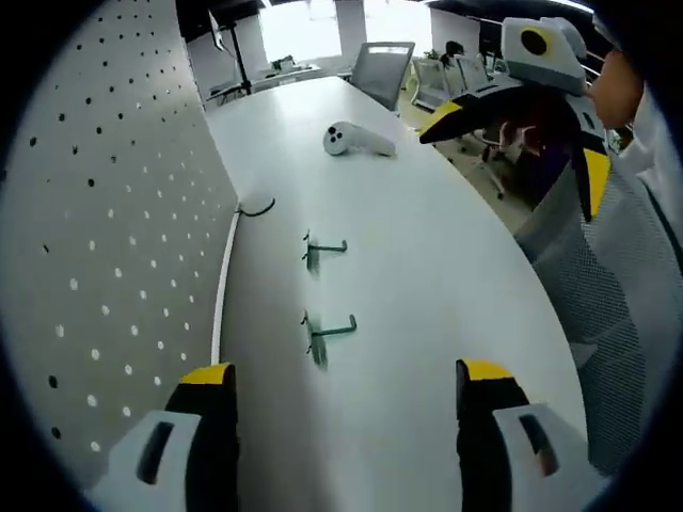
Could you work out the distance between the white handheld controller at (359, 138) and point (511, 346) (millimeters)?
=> 370 millimeters
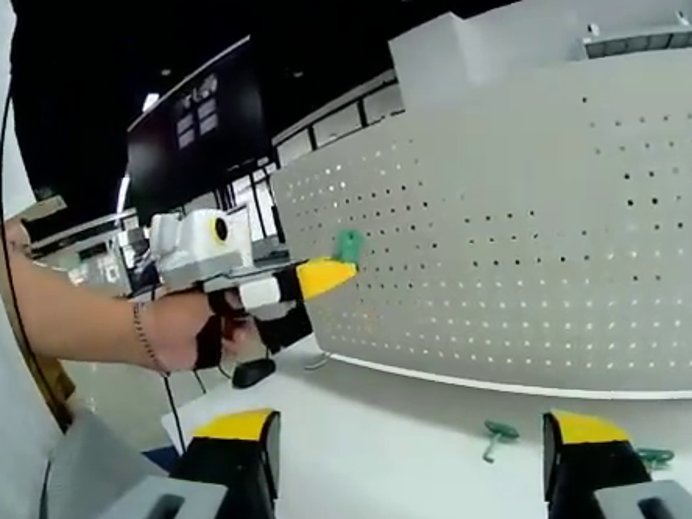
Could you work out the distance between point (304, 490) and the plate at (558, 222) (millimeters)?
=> 399 millimeters
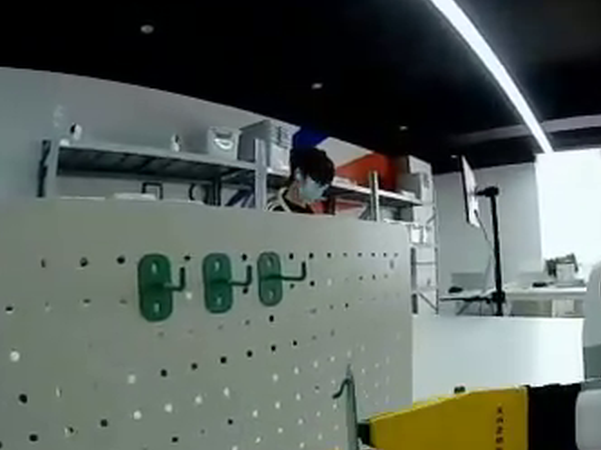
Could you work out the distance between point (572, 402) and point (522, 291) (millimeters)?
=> 3495 millimeters
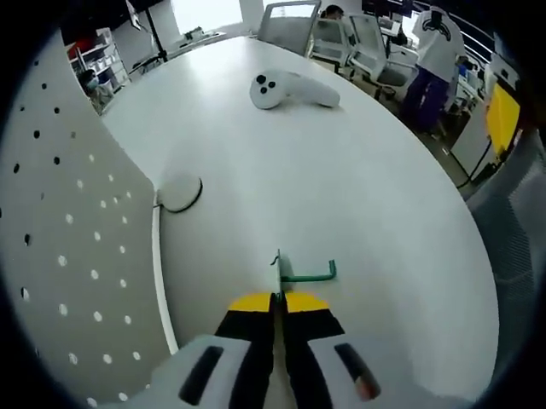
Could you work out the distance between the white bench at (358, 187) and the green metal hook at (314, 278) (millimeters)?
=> 95 millimeters
